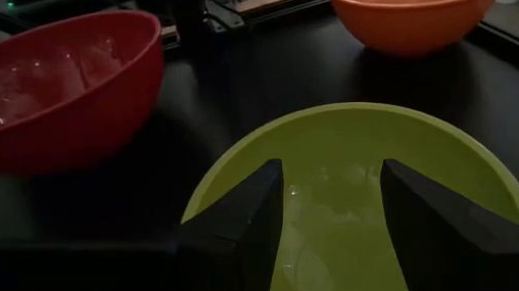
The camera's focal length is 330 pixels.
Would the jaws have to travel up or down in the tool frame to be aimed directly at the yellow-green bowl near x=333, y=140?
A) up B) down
B
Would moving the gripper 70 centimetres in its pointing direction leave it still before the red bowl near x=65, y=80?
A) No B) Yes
A
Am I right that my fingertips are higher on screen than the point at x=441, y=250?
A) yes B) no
A
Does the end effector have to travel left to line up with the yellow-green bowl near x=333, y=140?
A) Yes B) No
B
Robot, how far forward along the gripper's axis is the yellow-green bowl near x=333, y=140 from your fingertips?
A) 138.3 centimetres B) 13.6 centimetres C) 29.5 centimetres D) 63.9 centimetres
B
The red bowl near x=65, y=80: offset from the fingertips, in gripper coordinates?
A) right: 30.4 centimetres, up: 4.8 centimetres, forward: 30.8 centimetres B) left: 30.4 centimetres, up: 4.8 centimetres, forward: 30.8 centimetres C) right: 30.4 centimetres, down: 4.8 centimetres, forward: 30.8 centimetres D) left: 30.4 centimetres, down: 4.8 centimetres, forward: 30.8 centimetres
D
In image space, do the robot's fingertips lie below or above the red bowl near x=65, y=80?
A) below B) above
A
